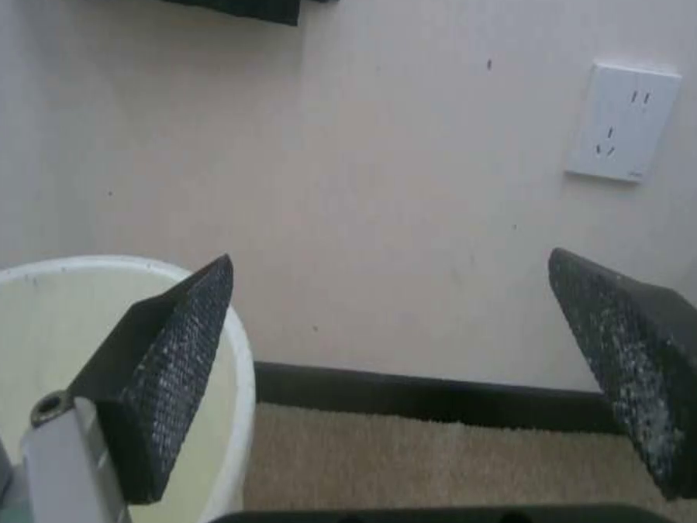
**Question:** Tell me the distance from the camera to the spot at (262, 125).
**Answer:** It's about 428 millimetres away.

**Question:** Does the gap between the lens and the spot at (146, 57) exceed 160 millimetres? Answer yes or no.
**Answer:** Yes

**Question:** Judging from the image, how far is the spot at (201, 184) from the spot at (646, 93)?
**Answer:** I get 504 millimetres.

